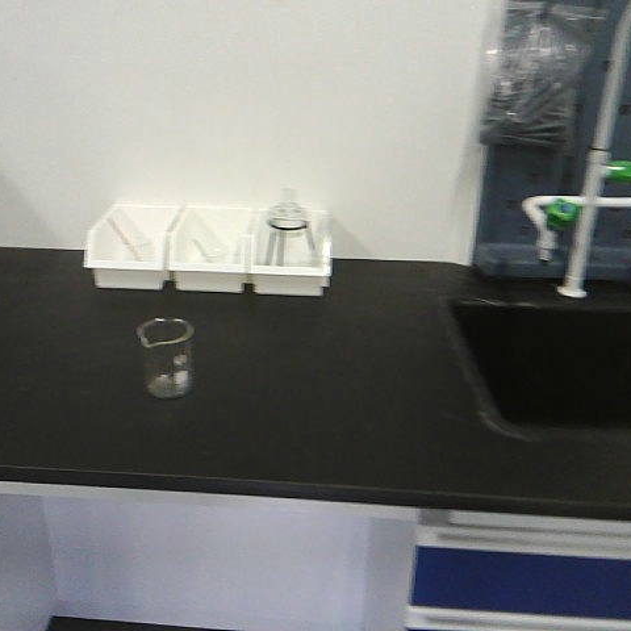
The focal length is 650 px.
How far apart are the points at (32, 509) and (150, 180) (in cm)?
73.1
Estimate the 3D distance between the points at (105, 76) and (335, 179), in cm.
52.6
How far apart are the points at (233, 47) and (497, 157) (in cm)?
57.8
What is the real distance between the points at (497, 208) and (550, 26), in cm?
35.3
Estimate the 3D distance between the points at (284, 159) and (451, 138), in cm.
34.6
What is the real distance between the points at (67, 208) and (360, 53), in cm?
71.0
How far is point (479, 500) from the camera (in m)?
0.788
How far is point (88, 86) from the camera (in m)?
1.358
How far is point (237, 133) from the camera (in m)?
1.361
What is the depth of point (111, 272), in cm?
127.1
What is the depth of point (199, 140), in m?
1.368
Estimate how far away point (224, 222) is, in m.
1.427
